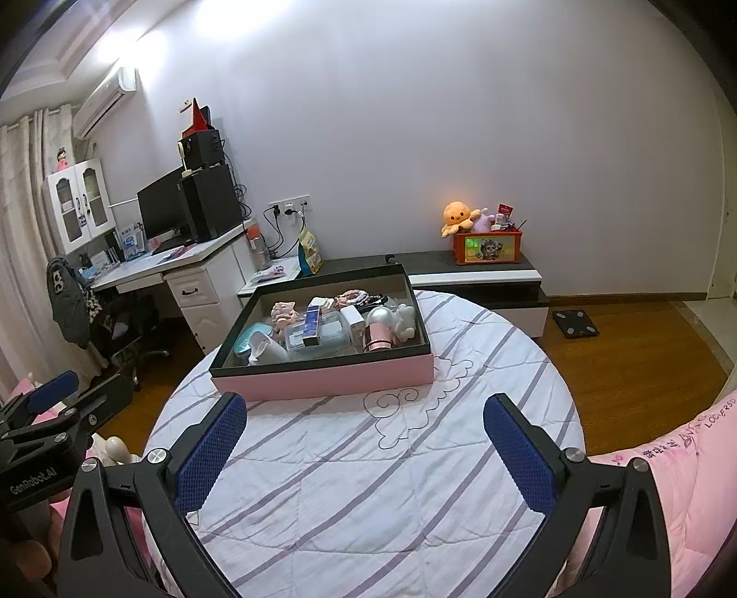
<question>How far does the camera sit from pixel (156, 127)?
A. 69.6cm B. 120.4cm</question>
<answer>B.</answer>
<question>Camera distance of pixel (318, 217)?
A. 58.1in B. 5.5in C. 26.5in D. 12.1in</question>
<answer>A.</answer>
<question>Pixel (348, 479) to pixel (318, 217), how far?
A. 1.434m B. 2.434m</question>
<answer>A.</answer>
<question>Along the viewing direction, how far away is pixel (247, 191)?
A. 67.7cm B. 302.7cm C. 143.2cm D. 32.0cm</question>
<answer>C.</answer>
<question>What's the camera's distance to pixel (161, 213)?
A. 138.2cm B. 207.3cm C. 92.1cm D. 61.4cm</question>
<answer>A.</answer>
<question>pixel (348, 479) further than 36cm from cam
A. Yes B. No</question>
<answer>B.</answer>
